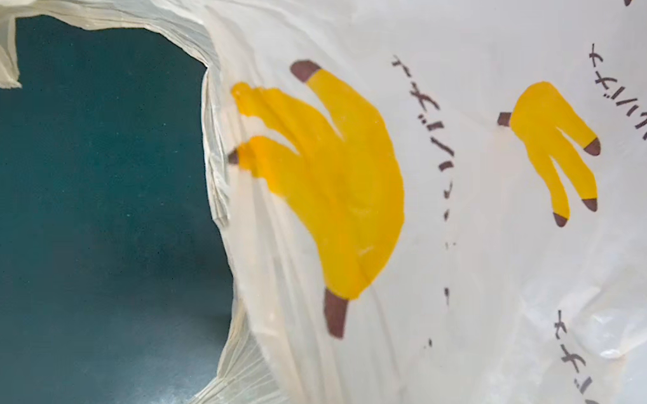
Let me check the distance from point 64,170 to point 7,228. Measure in centimetres. Tell me briefly.
The Euclidean distance from point 64,170 to point 7,228 measures 5.2 cm.
I'd like the distance from the camera to point 164,265. Measure in centimetres. Tell me briefly.
From the lens, point 164,265 is about 28.4 cm away.
Point 84,255 is how far from point 54,385? Measure in centimetres. Tell me briefly.
Straight-line distance, point 54,385 to point 84,255: 8.2 cm.
